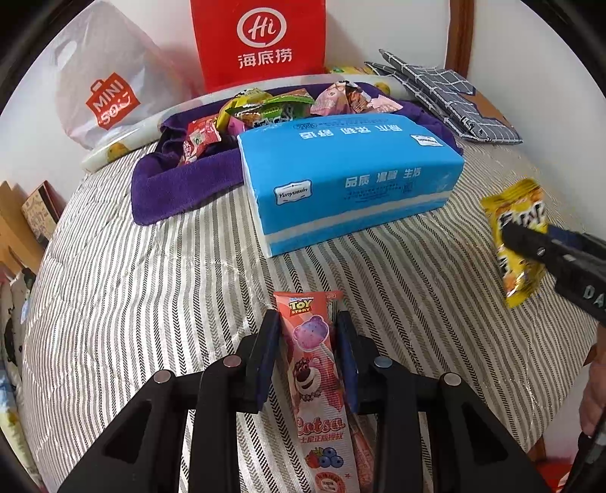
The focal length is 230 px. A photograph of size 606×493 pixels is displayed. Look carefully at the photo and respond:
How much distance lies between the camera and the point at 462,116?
0.265 meters

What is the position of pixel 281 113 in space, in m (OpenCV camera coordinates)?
(-0.022, -0.118, 0.164)

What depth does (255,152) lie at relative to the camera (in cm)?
12.8

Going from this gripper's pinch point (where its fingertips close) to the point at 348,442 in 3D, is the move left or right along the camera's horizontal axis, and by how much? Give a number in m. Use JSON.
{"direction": "right", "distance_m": 0.019}

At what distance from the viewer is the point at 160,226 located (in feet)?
0.586

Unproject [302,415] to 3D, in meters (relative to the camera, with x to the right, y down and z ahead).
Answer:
(-0.002, 0.071, 0.088)

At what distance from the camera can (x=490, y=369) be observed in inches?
3.95

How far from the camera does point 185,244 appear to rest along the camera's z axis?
0.539 ft

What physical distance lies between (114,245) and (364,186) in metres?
0.223

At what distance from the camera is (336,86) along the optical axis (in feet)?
0.696

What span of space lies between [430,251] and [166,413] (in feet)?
0.573

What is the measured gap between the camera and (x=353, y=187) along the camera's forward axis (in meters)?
0.125

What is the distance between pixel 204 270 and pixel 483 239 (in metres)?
0.223

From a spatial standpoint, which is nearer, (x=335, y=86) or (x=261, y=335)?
(x=261, y=335)

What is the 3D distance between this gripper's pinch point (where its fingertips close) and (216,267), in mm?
71

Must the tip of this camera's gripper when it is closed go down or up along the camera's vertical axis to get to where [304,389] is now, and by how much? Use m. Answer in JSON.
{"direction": "down", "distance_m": 0.024}

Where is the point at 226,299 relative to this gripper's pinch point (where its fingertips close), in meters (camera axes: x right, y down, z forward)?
(-0.049, -0.009, 0.005)

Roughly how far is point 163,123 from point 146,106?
0.080m

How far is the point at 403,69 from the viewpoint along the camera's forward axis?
31.7 cm

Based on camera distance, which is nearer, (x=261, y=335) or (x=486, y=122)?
(x=261, y=335)

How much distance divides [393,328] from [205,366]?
10.9 centimetres

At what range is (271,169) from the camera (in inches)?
4.59

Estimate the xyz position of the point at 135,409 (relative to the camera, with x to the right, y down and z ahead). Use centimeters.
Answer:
(-5.4, 4.7, 4.6)

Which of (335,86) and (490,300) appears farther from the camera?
(335,86)

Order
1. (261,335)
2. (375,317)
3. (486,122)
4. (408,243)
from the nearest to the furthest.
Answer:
(261,335), (375,317), (408,243), (486,122)

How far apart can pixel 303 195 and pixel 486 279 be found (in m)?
0.146

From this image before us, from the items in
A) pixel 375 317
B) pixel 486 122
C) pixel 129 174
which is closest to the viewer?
pixel 375 317
